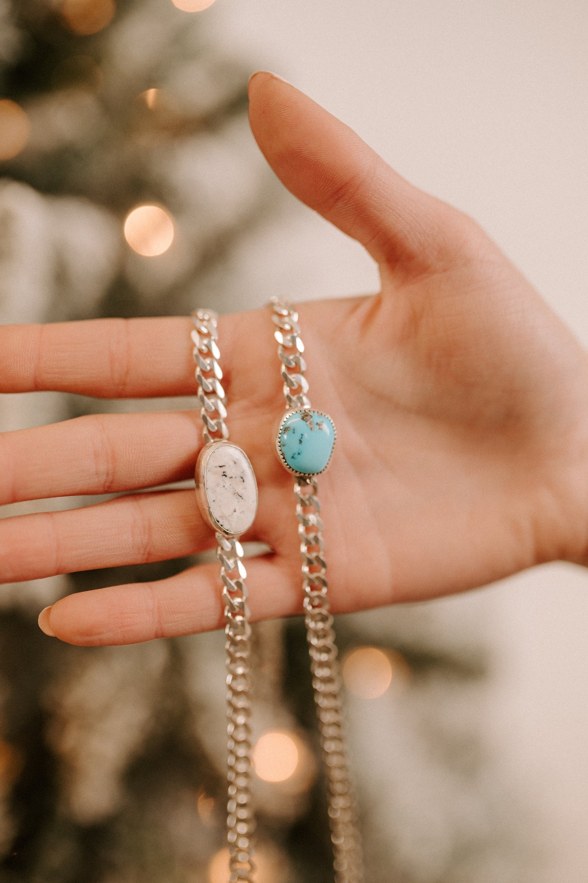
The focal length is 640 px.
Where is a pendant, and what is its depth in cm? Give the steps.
Position in the image: (226, 488)
Endpoints: (217, 442), (234, 536)
Size in pixels = √((234 − 217)² + (536 − 442)²) = 96 px
True size ≈ 2.1 cm
Depth = focal length × true size / size in pixels = 640 × 2.1 / 96 = 14.0 cm
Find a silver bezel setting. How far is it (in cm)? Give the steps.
Position in the image: (202, 486)
Endpoints: (212, 442), (223, 535)
Size in pixels = √((223 − 212)² + (535 − 442)²) = 94 px
True size ≈ 2.0 cm
Depth = focal length × true size / size in pixels = 640 × 2.0 / 94 = 13.6 cm
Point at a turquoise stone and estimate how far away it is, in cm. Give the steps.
Position in the image: (307, 442)
Endpoints: (305, 474), (309, 409)
Size in pixels = √((309 − 305)² + (474 − 409)²) = 65 px
True size ≈ 1.4 cm
Depth = focal length × true size / size in pixels = 640 × 1.4 / 65 = 13.8 cm
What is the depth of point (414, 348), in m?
0.152
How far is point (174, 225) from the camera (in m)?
0.163
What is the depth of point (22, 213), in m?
0.152
